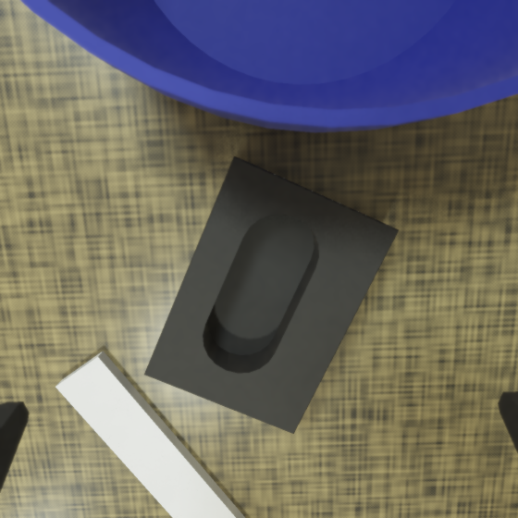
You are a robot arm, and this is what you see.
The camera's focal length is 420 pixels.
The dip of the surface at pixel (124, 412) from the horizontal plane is 0 degrees.
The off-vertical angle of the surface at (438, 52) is 23 degrees.
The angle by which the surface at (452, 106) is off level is 0 degrees.
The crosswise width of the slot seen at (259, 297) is 2.9 cm.
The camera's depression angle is 78 degrees.
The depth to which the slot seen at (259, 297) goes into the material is 1.6 cm.
